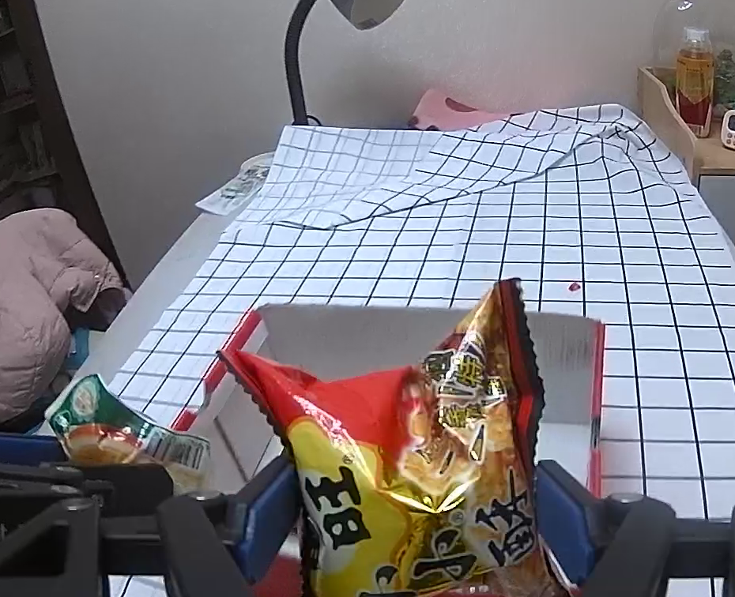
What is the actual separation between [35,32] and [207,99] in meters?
1.888

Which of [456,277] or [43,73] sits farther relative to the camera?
[43,73]

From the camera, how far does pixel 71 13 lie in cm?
109.2

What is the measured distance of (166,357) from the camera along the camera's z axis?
0.642 m

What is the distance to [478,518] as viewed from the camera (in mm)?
120

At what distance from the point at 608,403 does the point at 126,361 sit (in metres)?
0.522

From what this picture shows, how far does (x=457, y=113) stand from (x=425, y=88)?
0.086 meters

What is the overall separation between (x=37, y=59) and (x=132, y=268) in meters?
1.730

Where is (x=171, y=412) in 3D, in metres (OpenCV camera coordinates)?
(-0.198, 0.112, 0.561)

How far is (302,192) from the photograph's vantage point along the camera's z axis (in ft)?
3.071

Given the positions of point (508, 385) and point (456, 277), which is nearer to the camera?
point (508, 385)

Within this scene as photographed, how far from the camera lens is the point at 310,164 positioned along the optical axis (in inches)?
38.84

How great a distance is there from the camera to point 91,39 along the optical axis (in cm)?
112.4

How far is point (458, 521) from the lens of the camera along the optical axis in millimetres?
119

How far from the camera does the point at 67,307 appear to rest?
112.3 cm

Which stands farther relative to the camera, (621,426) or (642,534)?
(621,426)

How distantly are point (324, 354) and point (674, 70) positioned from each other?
0.831 meters

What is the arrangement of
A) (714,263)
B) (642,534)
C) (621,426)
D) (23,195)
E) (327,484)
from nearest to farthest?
1. (642,534)
2. (327,484)
3. (621,426)
4. (714,263)
5. (23,195)

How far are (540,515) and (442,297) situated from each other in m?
0.529

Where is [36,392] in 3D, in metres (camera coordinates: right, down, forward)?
(-0.642, 0.170, 1.000)

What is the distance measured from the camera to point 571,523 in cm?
9.9

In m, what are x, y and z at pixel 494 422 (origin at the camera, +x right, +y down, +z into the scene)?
(0.029, 0.028, 0.131)

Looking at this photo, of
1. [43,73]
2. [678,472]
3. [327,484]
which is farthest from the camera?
[43,73]
